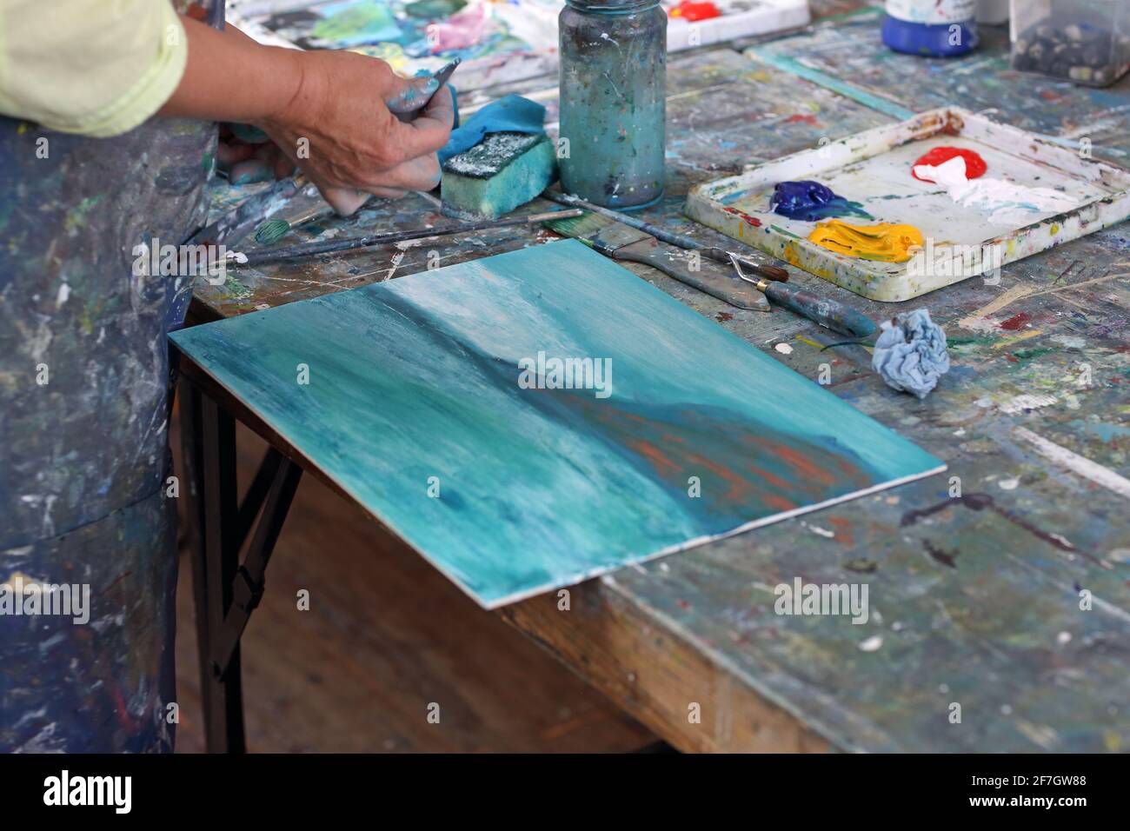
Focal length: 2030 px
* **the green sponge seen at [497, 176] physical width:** 6 centimeters.
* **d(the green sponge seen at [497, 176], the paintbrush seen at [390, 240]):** 10 centimeters.
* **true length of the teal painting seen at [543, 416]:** 48 centimeters.
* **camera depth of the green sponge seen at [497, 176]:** 150 centimeters.
